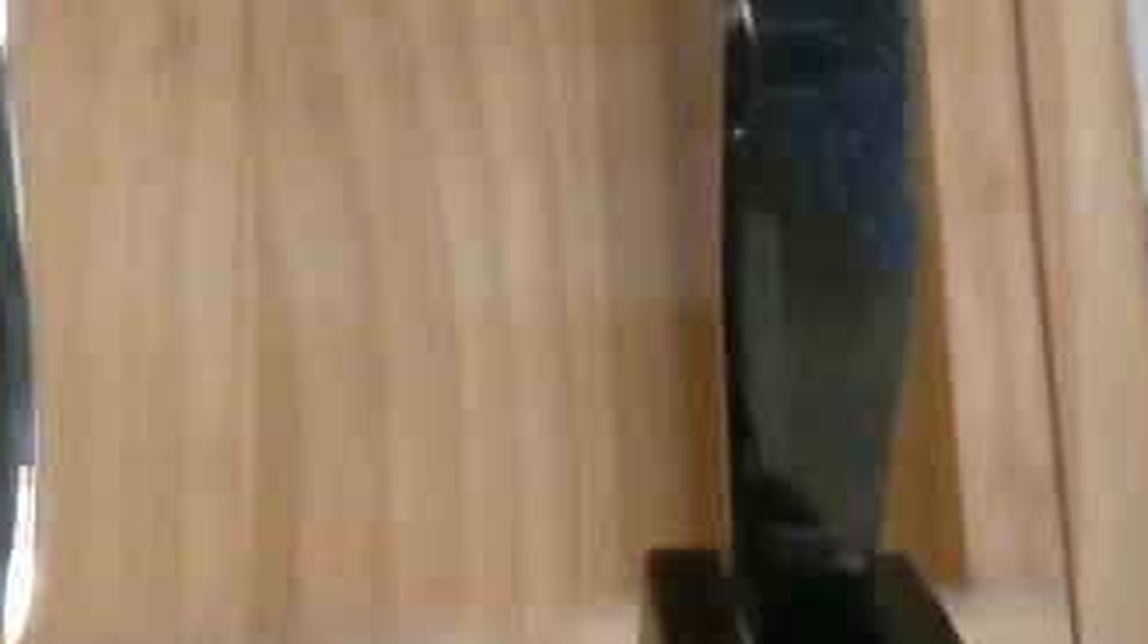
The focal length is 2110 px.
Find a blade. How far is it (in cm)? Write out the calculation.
Pixel: (824, 236)
Opposite edges: (729, 24), (911, 24)
Size in pixels = 911 − 729 = 182 px
Real size ≈ 1.5 cm
Distance from the camera = focal length × real size / size in pixels = 2110 × 1.5 / 182 = 17.4 cm
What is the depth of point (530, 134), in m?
0.411
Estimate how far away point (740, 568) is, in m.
0.177
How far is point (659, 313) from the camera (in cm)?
40.5
